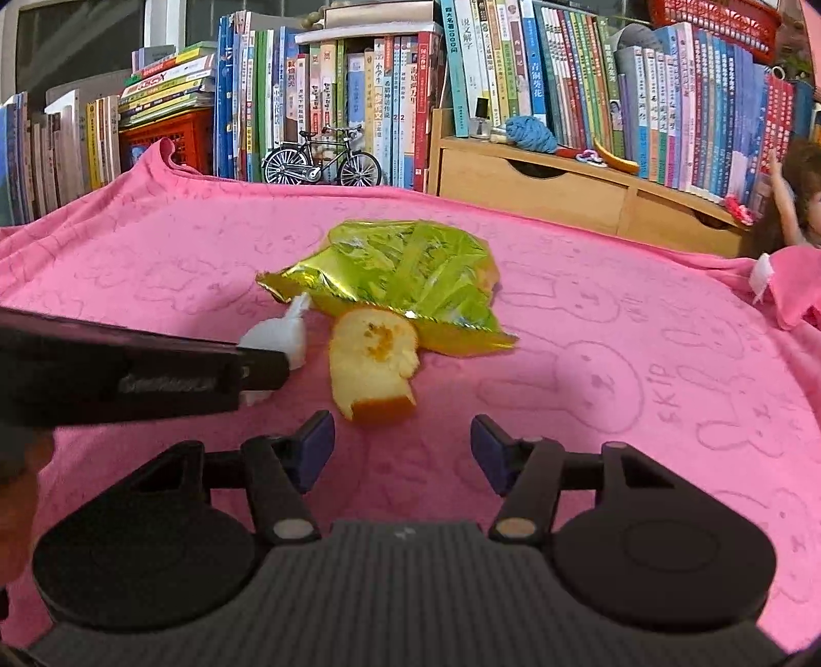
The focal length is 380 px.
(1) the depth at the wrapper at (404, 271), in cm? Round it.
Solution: It's about 22 cm away.
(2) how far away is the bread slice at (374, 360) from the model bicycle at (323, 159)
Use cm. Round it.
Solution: Just about 43 cm.
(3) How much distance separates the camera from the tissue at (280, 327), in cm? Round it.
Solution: The camera is 19 cm from the tissue at (280, 327).
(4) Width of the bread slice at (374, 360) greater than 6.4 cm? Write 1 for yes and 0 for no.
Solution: 0
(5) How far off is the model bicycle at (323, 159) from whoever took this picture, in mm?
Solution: I'd say 509 mm.
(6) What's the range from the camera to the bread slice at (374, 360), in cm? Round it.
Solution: I'd say 18 cm.
